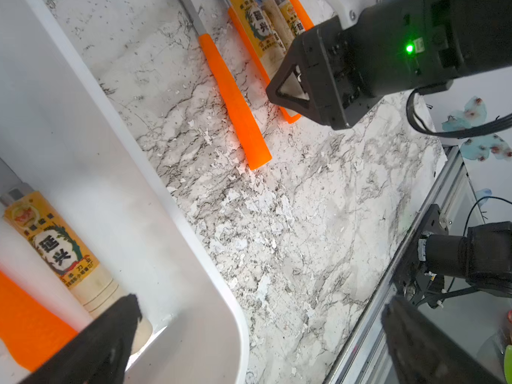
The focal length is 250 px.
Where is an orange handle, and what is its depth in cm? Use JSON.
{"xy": [247, 129], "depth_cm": 27.0}
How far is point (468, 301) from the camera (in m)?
0.537
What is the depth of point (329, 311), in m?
0.328
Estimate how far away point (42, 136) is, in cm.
18.7
